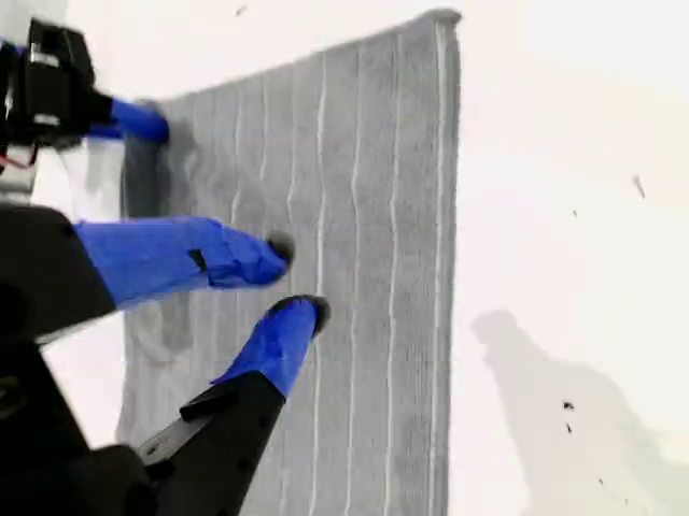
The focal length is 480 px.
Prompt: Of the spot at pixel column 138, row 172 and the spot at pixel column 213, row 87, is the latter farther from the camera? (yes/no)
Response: no

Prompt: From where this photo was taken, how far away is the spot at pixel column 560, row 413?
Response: 19.6 cm

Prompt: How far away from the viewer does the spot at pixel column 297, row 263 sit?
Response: 26.1 cm

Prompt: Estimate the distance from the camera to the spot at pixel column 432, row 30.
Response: 21.8 cm

